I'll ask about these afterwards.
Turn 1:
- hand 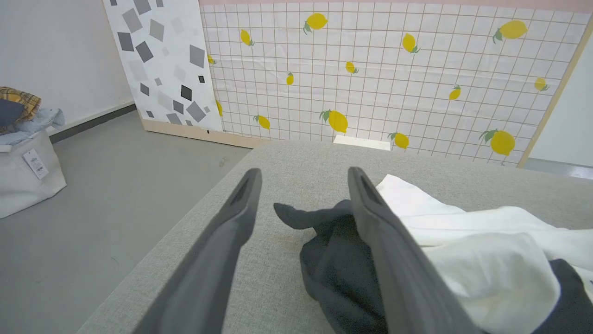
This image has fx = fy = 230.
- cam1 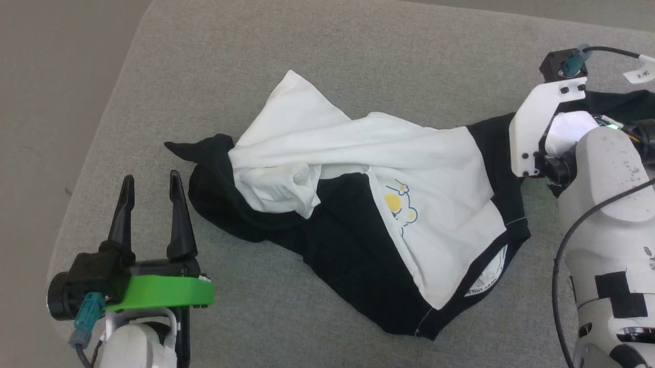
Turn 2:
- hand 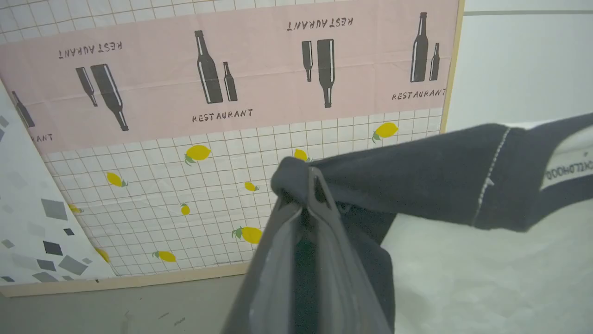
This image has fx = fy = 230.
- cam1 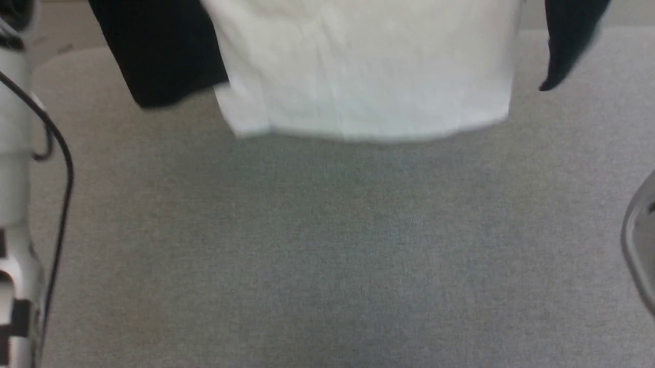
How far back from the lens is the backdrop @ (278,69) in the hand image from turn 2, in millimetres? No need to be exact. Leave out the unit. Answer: 625
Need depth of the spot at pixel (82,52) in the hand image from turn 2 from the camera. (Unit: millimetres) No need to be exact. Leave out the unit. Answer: 556
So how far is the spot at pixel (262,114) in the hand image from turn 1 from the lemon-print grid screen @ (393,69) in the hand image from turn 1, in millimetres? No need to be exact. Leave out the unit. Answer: 562
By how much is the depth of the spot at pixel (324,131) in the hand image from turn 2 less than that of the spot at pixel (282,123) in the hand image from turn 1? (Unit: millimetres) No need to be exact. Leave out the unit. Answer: 321
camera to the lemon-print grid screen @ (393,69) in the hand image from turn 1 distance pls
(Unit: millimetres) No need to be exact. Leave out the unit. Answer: 784
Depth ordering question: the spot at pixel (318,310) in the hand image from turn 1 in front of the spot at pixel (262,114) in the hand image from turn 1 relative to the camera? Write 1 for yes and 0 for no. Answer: 1
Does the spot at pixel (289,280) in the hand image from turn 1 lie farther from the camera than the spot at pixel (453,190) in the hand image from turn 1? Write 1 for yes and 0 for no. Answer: 0
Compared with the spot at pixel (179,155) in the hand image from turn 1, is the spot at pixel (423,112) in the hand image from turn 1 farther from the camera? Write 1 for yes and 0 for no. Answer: 0
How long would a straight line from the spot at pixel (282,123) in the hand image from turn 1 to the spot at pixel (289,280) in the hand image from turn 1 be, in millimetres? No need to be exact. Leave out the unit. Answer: 863
